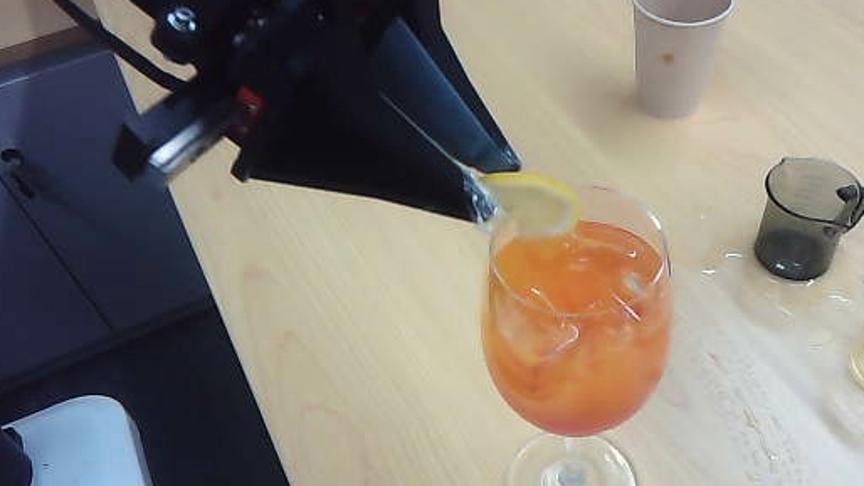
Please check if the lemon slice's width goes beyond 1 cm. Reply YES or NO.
YES
